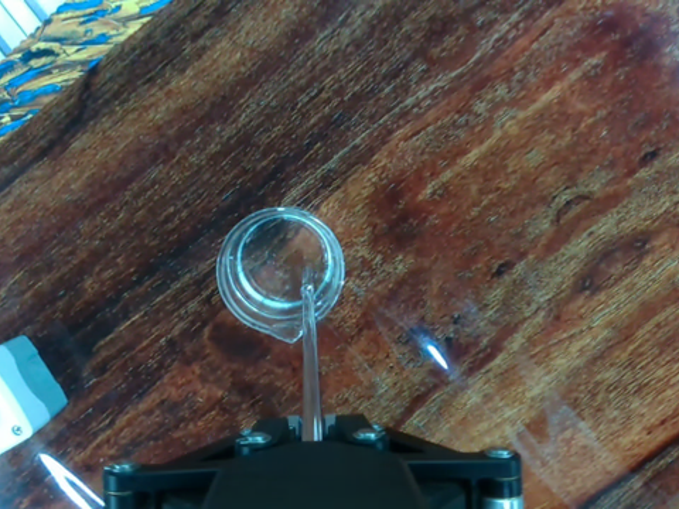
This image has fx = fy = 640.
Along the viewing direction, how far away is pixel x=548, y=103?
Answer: approximately 53.4 centimetres
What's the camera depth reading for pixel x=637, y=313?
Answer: approximately 55.4 centimetres
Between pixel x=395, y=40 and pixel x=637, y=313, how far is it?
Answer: approximately 30.7 centimetres
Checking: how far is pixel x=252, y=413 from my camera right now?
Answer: approximately 54.5 centimetres
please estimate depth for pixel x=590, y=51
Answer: approximately 53.2 centimetres
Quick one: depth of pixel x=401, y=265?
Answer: approximately 54.0 centimetres
